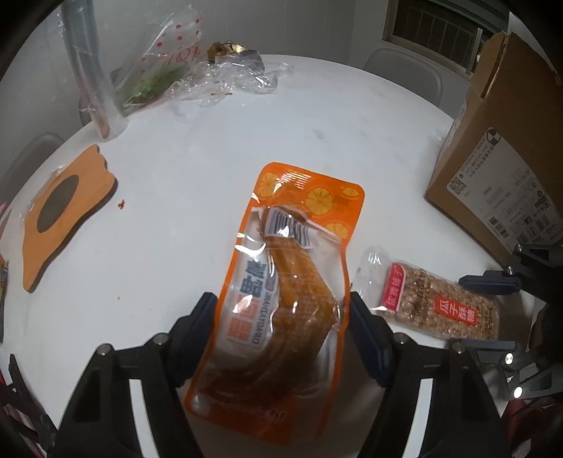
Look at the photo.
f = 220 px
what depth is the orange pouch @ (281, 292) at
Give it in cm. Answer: 10.9 cm
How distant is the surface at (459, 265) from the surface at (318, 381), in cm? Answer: 14.8 cm
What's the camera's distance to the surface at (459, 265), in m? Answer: 0.136 m
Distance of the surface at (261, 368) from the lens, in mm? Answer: 90 mm
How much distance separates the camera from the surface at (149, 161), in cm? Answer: 19.8 cm
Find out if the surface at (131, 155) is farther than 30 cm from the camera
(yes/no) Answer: No
